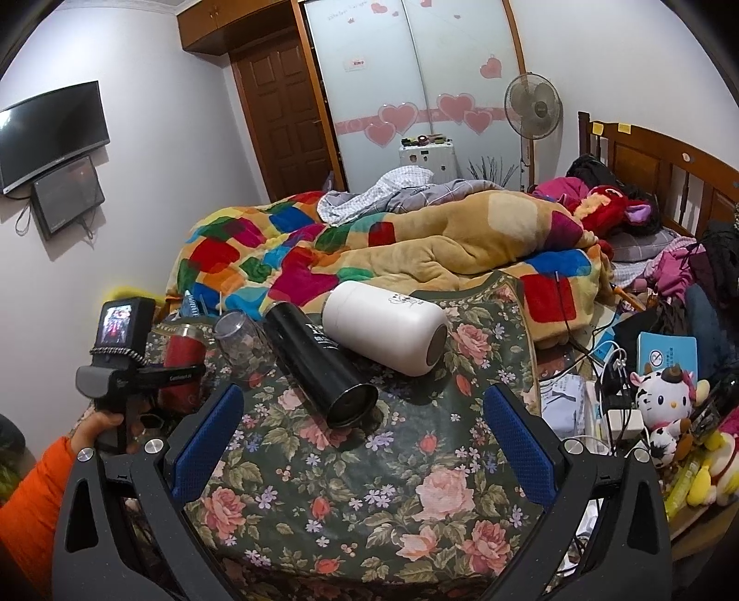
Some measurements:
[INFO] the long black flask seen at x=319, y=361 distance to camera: 11.6 inches.
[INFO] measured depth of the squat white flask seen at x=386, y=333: 11.5 inches.
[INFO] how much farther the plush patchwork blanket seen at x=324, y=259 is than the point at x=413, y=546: 23.9 inches.
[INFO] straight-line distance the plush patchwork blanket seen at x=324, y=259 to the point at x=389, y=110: 63.5 inches.
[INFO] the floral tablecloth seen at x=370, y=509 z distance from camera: 8.6 inches.
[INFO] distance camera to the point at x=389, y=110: 67.3 inches.
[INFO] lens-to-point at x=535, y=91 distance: 41.3 inches.
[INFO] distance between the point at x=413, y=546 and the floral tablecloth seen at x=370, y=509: 2.2 inches.
